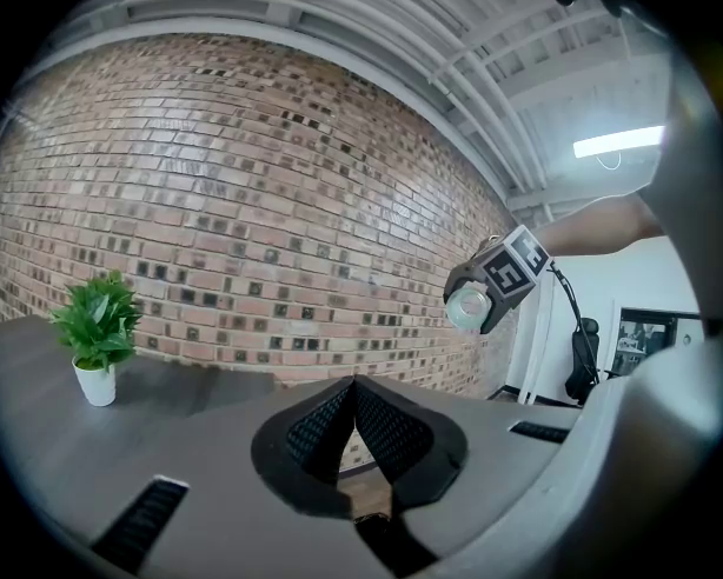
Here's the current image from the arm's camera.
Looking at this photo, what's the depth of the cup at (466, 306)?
Approx. 31.0 centimetres.
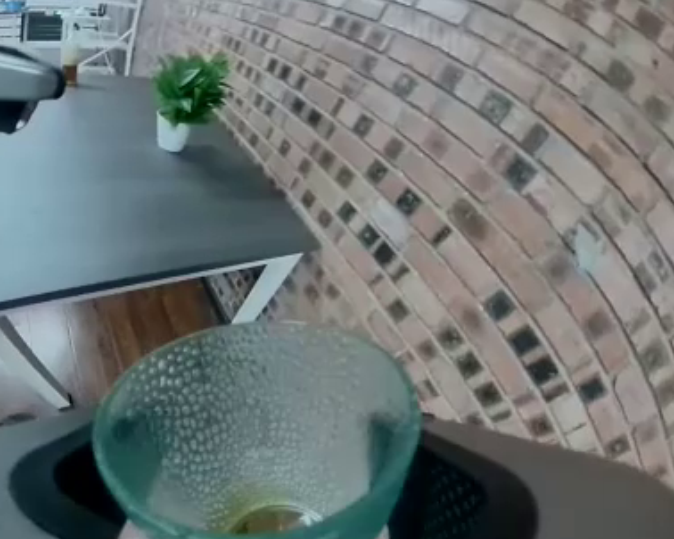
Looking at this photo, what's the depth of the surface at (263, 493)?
Approx. 9.9 centimetres.
